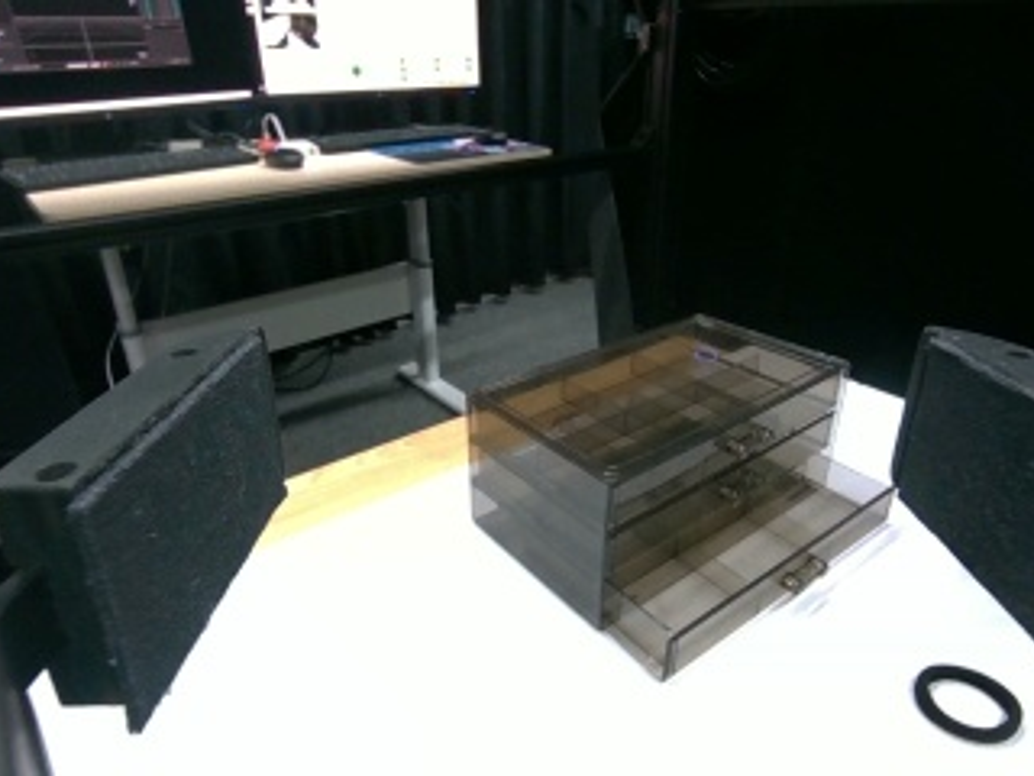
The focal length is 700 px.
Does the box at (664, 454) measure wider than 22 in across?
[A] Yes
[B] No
B
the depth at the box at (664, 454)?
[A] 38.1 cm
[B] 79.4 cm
A
